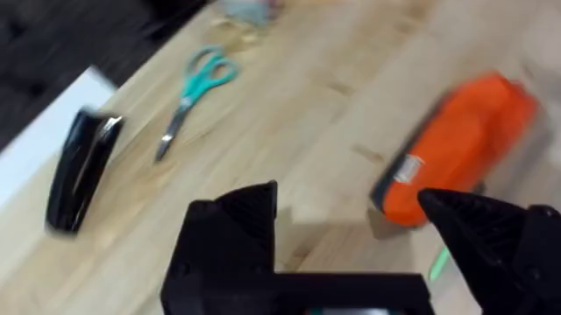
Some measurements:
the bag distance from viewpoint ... 37 cm
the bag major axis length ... 24 cm
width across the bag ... 11 cm
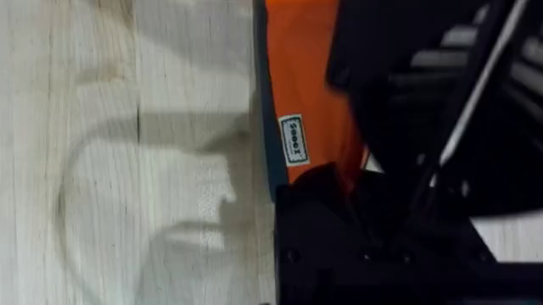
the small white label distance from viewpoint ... 21 cm
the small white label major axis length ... 3 cm
